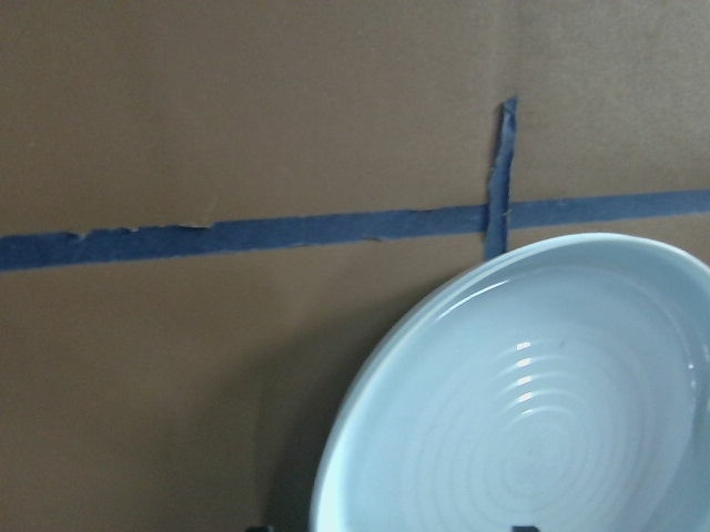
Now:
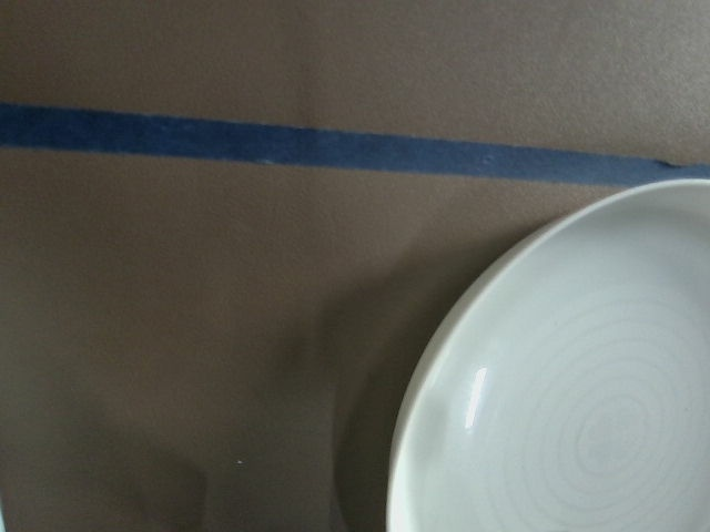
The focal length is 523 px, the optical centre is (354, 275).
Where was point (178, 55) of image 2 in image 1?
out of view
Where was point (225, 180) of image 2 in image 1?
out of view
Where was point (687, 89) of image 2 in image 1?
out of view
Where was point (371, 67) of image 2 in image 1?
out of view
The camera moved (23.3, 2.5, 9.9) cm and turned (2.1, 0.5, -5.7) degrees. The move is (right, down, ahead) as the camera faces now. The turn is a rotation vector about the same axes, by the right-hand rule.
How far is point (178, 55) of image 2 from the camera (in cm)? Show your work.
Same point in image 1: out of view, so can't triangulate
Depth by eye ≈ 12.8 cm
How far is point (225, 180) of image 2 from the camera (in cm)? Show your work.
Same point in image 1: out of view, so can't triangulate
Depth by eye ≈ 13.7 cm
